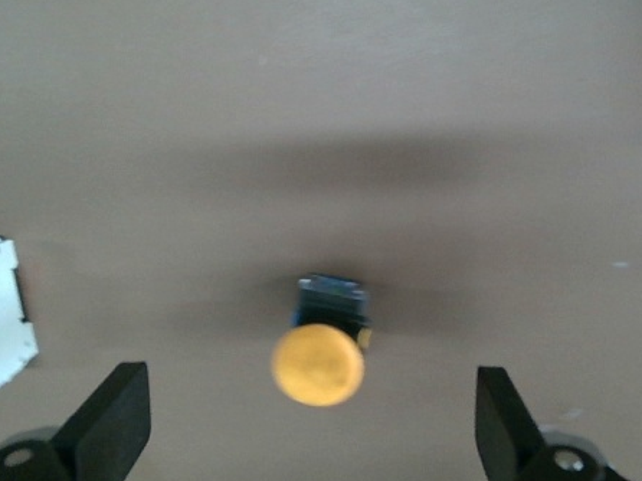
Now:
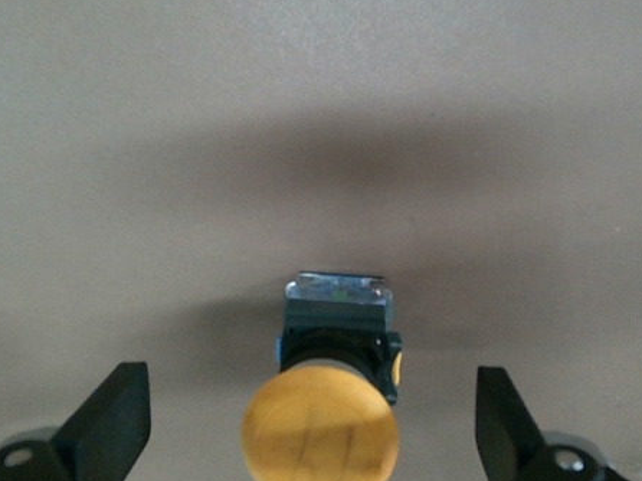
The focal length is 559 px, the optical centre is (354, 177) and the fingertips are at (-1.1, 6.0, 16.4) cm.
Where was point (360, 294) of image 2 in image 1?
[346, 292]
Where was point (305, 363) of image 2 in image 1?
[310, 325]
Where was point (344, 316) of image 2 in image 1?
[336, 303]
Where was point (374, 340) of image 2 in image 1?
[353, 319]
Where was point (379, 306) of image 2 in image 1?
[357, 300]
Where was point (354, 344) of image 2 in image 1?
[340, 319]
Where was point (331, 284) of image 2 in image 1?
[330, 283]
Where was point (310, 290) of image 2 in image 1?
[317, 285]
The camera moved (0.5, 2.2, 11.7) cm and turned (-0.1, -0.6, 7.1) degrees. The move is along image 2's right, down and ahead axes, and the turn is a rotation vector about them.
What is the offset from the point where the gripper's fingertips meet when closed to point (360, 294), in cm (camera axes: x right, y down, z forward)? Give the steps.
In image 1: (346, 292)
Lens distortion: small
With the camera's turn undone = (346, 292) rotated by (0.1, 0.6, -7.1) degrees = (366, 291)
Parallax in x = 366 - 360 = 6 px, too small to triangulate
Depth by eye ~ 19.4 cm
Right of the camera = (x - centre x) * depth / focal length = (360 - 354) * 19.4 / 559 = 0.2 cm
Down from the camera = (y - centre y) * depth / focal length = (294 - 177) * 19.4 / 559 = 4.1 cm
Offset = (right, down, depth) - fingertips = (0.2, 4.1, 19.4) - (-1.1, 6.0, 16.4) = (1.3, -1.9, 3.0) cm
Would the fingertips close on that exact spot? no
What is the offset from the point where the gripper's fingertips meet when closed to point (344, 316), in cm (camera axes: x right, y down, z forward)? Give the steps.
In image 1: (336, 303)
Lens distortion: small
With the camera's turn undone = (336, 303) rotated by (0.1, 0.6, -7.1) degrees = (357, 303)
Parallax in x = 357 - 344 = 13 px
Pixels from centre = 357 - 354 = 3 px
Depth = (focal length * move right - pixels from centre * move ahead) / parallax = (559 * 0.5 - 3 * 11.7) / 13 = (279.5 - 35.1) / 13 = 244.4 / 13 = 18.8 cm
Right of the camera = (x - centre x) * depth / focal length = (344 - 354) * 18.8 / 559 = -0.3 cm
Down from the camera = (y - centre y) * depth / focal length = (316 - 177) * 18.8 / 559 = 4.7 cm
Offset = (right, down, depth) - fingertips = (-0.3, 4.7, 18.8) - (-1.1, 6.0, 16.4) = (0.8, -1.3, 2.4) cm
Would the fingertips close on that exact spot? no
